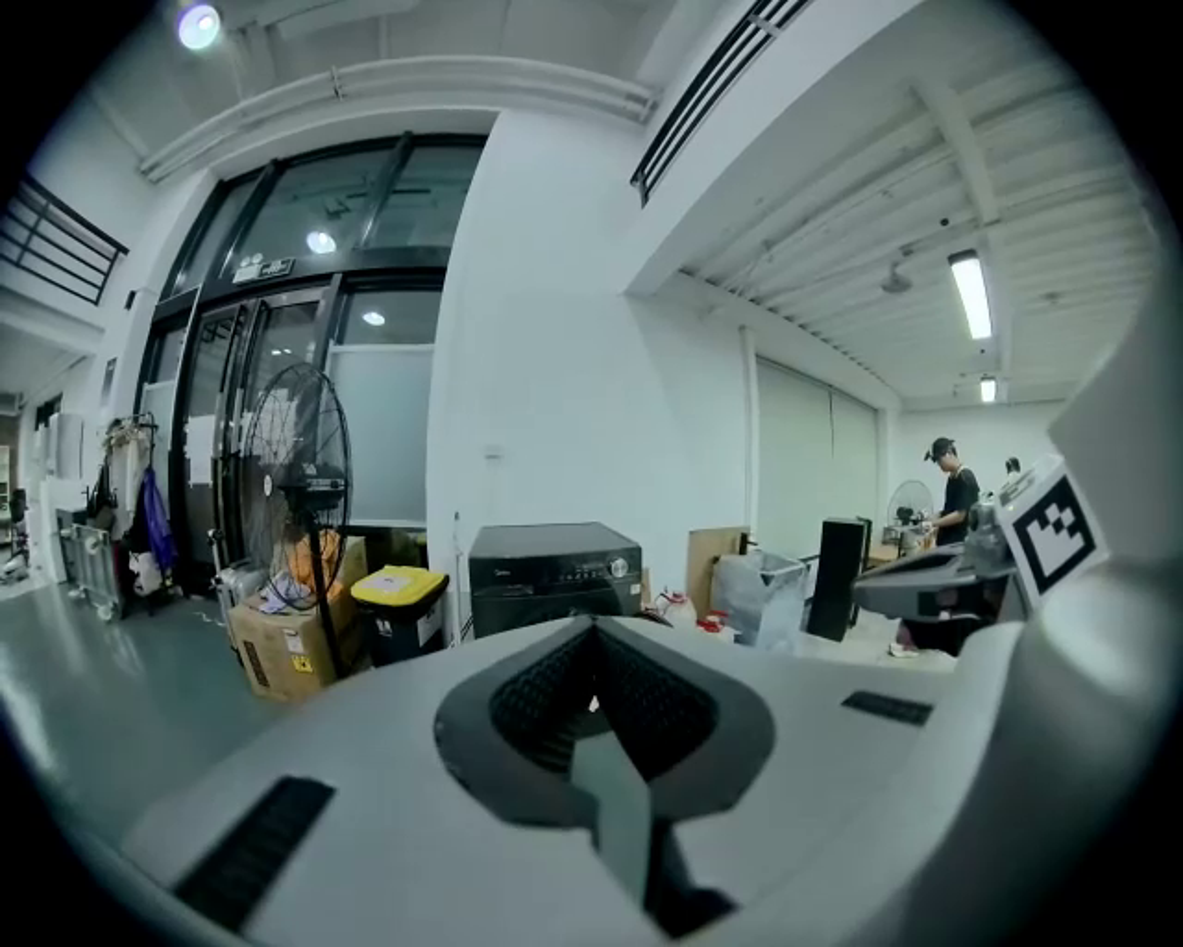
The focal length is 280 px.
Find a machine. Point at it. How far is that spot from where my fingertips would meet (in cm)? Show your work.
Where the fingertips would meet: at (608, 608), depth ≈ 11.0 cm
Machine: at (549, 566), depth ≈ 86.4 cm
Ahead = object depth - fingertip depth = 86.4 - 11.0 = 75.4 cm
Right of the fingertips ≈ -13.2 cm
Down from the fingertips ≈ 22.5 cm
Total distance = √(ahead² + right² + down²) = √(75.4² + (-13.2)² + 22.5²) = 79.8 cm
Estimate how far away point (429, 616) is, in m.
1.232
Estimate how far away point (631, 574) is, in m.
0.951
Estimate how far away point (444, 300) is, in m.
1.403
